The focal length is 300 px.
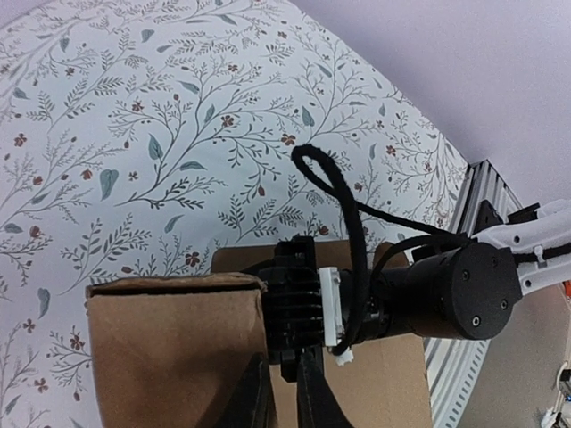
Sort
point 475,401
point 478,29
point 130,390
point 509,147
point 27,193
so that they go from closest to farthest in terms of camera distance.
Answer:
1. point 130,390
2. point 27,193
3. point 475,401
4. point 478,29
5. point 509,147

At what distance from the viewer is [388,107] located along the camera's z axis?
17.98 inches

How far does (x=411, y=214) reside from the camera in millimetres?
391

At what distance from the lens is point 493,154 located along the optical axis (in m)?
0.516

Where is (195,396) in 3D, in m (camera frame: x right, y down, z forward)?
(-0.030, 0.064, 0.087)

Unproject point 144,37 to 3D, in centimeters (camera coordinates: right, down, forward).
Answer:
(-18.9, -23.4, 34.0)

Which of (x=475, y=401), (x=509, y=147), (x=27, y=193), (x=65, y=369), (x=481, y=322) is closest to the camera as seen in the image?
(x=481, y=322)

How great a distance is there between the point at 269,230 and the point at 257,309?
0.693 feet

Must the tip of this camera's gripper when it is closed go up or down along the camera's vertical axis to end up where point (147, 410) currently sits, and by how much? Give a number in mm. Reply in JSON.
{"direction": "down", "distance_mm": 17}

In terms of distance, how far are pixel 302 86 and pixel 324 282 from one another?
0.344 m

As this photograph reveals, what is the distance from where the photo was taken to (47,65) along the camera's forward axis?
27.6 centimetres

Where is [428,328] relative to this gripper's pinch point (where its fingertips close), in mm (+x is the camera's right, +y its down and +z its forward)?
(87, 19, 66)

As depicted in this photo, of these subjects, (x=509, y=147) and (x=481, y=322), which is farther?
(x=509, y=147)

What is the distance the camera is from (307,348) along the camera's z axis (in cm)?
11.4

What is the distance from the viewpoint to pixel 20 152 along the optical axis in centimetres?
23.7

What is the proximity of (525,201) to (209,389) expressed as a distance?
0.727 metres

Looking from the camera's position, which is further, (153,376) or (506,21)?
(506,21)

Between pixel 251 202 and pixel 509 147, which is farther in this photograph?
pixel 509 147

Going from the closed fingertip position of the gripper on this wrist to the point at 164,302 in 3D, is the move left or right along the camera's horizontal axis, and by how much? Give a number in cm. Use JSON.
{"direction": "left", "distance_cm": 4.0}

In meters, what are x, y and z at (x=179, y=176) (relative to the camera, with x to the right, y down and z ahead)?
(-0.104, -0.034, 0.295)

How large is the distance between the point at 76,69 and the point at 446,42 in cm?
57.1

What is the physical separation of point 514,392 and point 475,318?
0.455m

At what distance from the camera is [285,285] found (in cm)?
11.8

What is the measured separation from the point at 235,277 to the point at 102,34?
41.2 cm

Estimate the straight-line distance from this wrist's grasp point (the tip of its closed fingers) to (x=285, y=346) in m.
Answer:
0.017

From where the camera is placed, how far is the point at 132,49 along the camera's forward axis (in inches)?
12.90

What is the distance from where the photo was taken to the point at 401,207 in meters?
0.387
